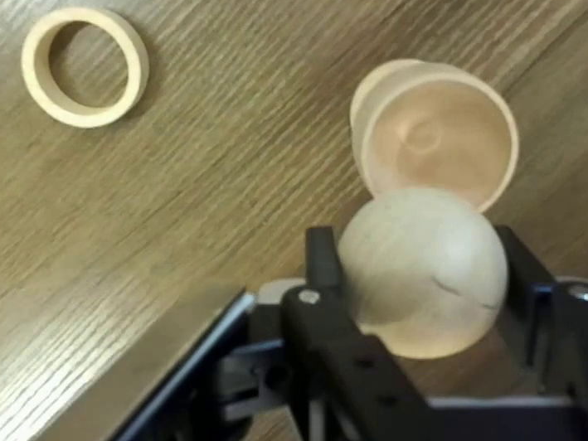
1. Let me check the distance from pixel (264, 320) to pixel (520, 288). In mm, please. Answer in a sentence.
That's roughly 60 mm.
2. Point to the wooden sphere.
(423, 270)
